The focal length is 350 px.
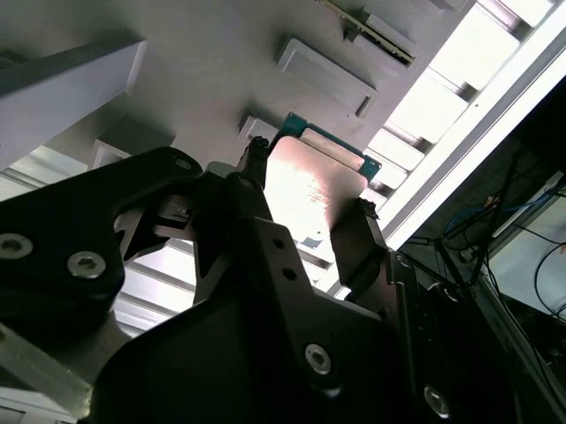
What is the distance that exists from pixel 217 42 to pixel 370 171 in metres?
0.115

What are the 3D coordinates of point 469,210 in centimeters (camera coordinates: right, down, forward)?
(66.7, 0.1, 123.9)

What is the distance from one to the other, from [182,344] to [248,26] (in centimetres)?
17.5

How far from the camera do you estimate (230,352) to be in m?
0.065

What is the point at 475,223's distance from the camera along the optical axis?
1.174 metres

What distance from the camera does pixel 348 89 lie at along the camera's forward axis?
0.195m

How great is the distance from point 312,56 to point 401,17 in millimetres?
50

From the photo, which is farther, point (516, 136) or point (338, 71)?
point (516, 136)

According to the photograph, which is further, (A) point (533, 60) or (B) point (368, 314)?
(A) point (533, 60)

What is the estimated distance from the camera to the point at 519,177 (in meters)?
1.146

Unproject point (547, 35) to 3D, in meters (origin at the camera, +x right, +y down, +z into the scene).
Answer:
(0.148, -0.097, 0.193)

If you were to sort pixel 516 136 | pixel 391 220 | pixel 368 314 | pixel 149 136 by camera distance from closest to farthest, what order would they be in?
pixel 368 314 → pixel 149 136 → pixel 391 220 → pixel 516 136

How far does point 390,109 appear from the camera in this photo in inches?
8.26

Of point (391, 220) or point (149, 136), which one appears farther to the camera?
point (391, 220)

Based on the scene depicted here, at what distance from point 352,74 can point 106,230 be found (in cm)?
16.1

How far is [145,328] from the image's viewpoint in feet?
1.096

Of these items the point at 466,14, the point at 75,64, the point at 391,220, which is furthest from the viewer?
the point at 391,220

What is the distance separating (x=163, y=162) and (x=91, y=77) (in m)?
0.079

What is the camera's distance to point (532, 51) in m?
0.198

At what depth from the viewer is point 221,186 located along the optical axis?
111mm

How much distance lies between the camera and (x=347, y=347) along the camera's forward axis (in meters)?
0.072

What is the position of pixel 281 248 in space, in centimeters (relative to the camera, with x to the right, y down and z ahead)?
(0.0, 0.9, 8.5)

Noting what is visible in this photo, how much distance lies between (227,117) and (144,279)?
165 mm
